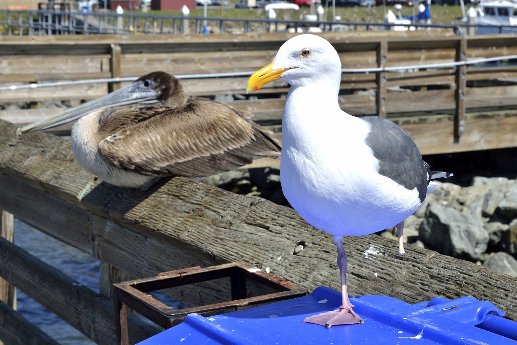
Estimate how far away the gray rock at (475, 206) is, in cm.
760.9
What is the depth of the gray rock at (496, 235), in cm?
691.4
